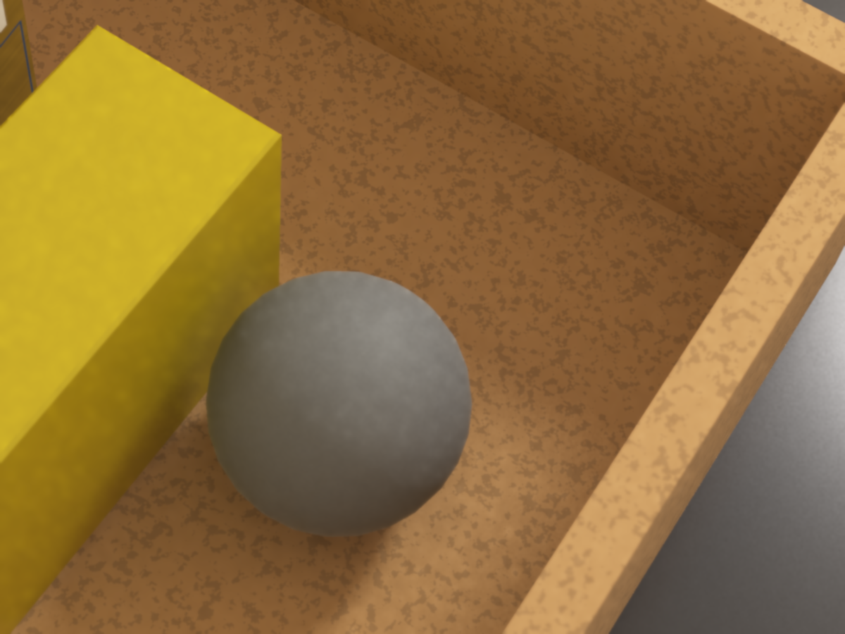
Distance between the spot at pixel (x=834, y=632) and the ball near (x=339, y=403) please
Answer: 12.1cm.
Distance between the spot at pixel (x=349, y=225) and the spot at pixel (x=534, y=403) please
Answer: 6.0cm.
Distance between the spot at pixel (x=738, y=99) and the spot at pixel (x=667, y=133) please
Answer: 2.6cm.
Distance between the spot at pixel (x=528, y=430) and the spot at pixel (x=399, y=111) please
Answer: 8.6cm.
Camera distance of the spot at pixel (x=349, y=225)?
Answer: 44.4cm.
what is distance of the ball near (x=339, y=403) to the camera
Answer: 36.6cm.
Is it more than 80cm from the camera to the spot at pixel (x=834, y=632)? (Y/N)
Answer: N.
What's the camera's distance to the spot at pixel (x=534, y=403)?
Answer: 42.5cm.
